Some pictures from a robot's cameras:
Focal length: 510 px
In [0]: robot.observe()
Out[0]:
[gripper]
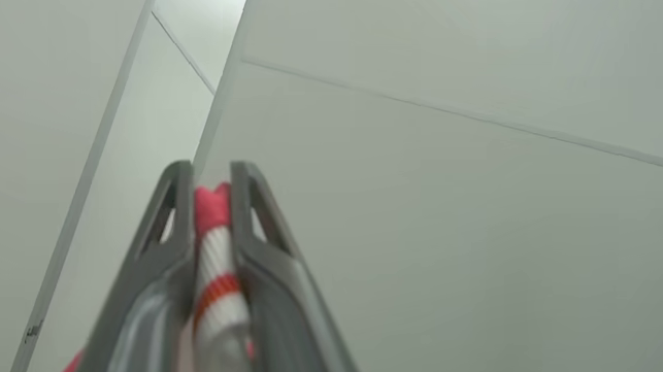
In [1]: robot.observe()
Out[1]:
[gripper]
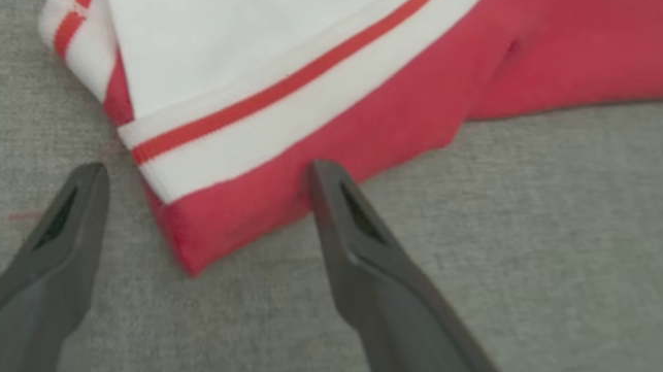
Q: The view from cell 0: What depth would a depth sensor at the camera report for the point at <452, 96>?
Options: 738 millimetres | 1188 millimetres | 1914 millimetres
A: 738 millimetres
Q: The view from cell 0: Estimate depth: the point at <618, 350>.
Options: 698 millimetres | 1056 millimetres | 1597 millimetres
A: 698 millimetres
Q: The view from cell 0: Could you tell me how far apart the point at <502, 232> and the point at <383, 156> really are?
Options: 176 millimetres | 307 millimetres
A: 176 millimetres
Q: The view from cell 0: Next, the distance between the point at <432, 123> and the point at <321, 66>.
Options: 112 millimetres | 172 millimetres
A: 172 millimetres
